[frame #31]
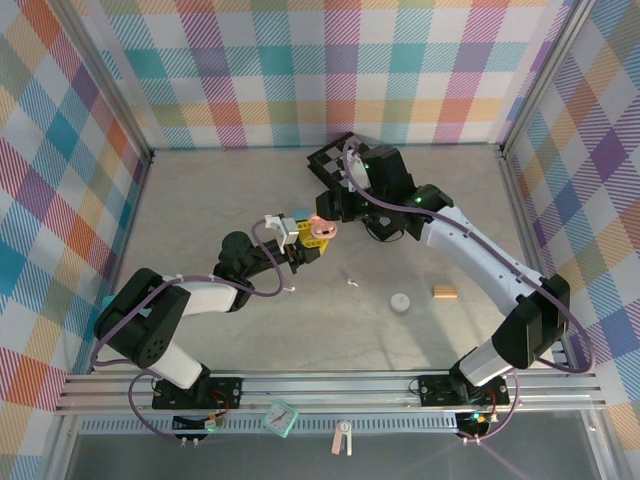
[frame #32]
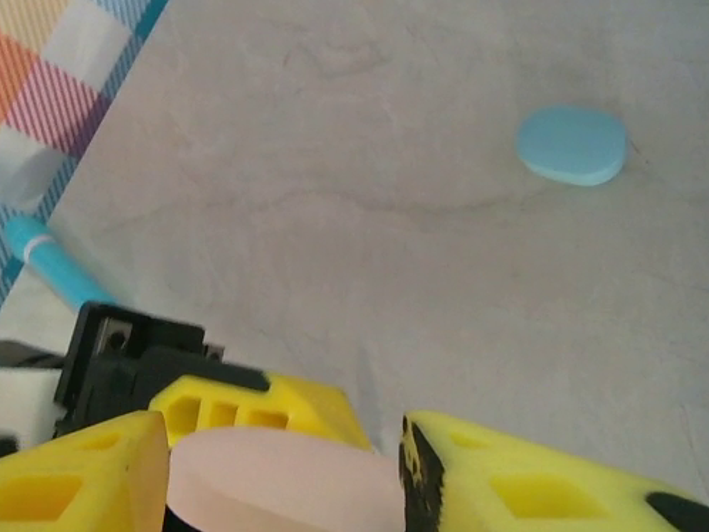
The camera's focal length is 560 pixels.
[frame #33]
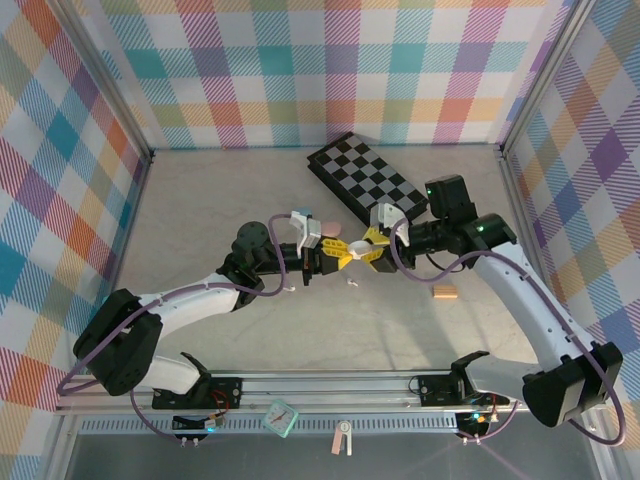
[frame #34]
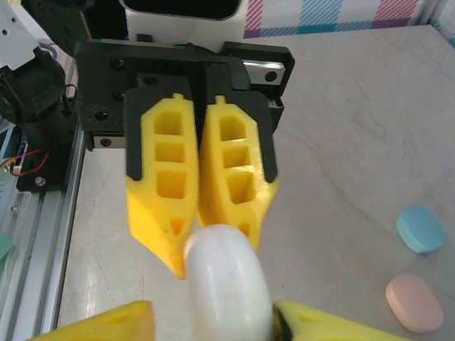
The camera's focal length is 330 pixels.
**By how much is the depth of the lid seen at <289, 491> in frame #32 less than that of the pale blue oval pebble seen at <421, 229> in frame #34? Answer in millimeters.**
287

